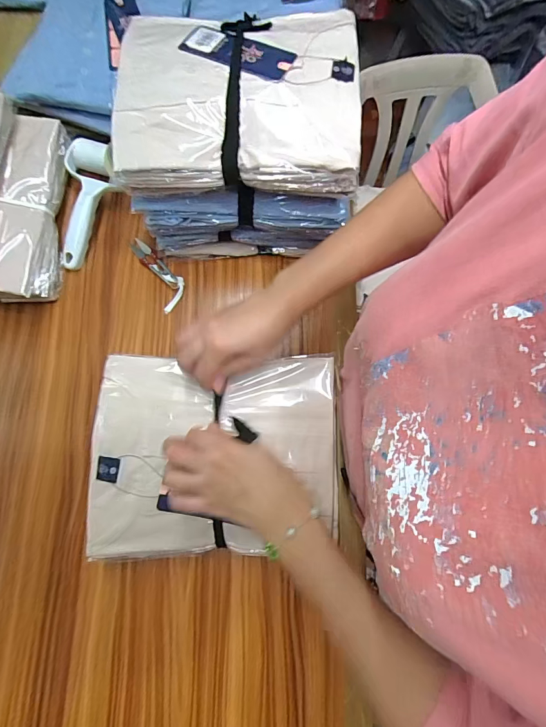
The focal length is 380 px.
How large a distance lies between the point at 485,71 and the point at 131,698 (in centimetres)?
121.8

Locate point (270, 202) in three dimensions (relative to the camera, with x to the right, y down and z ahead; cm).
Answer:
(-0.3, -19.1, 44.7)

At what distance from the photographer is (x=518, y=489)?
16.5 cm

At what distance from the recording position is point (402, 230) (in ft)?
1.16

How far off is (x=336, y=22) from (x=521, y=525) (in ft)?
1.69

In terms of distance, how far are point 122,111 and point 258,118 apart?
13.6 cm

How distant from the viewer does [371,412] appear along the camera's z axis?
0.26 metres

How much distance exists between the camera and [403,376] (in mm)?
234

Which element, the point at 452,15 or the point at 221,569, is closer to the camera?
the point at 221,569

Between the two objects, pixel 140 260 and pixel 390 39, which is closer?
pixel 140 260

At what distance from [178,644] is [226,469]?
26.2 centimetres

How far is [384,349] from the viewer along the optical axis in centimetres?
24.4

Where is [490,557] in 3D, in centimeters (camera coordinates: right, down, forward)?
(9.7, 8.6, 16.7)

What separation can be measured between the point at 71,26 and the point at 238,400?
24.86 inches

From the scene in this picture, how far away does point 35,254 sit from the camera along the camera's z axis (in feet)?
1.59

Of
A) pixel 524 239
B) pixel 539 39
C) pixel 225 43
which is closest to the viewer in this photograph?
pixel 524 239

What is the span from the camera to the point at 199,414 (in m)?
0.40

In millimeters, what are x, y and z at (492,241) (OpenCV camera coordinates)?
(113, -63, 195)

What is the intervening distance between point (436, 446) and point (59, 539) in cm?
45.6

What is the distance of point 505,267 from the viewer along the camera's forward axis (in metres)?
0.18

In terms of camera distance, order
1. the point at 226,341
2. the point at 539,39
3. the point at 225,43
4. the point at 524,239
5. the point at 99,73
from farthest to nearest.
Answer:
1. the point at 539,39
2. the point at 99,73
3. the point at 225,43
4. the point at 226,341
5. the point at 524,239

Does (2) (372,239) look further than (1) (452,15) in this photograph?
No

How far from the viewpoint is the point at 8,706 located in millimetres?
418
